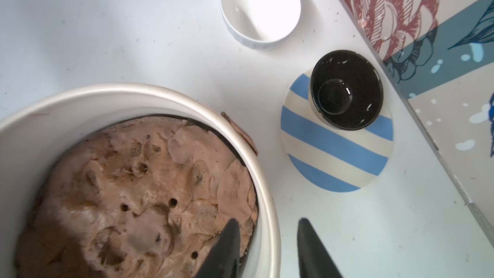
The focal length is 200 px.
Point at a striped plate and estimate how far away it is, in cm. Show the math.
Location: (337, 158)
Endpoints: (281, 112), (387, 160)
Span in the image = sqrt((387 - 281)**2 + (160 - 112)**2) = 116 px
True span ~ 19.8 cm
Depth = focal length * true span / span in the image = 200 * 19.8 / 116 = 34.1 cm
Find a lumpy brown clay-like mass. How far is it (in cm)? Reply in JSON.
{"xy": [142, 194], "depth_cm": 17.2}
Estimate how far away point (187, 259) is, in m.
0.175
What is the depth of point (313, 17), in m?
0.371
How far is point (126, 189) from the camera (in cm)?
17.1
